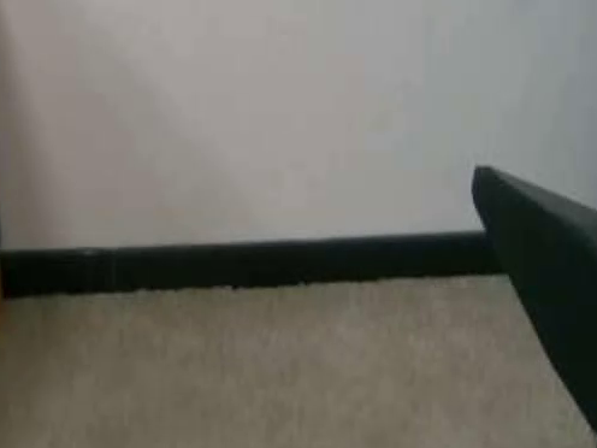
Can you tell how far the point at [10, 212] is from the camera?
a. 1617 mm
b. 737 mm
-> b
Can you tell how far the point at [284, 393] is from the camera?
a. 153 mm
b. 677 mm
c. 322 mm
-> b
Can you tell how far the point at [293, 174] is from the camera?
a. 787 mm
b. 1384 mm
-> a
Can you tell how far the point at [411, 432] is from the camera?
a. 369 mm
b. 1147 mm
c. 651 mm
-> c
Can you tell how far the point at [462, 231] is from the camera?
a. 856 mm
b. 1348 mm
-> a
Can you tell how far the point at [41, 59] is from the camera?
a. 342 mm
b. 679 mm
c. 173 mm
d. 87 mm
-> b
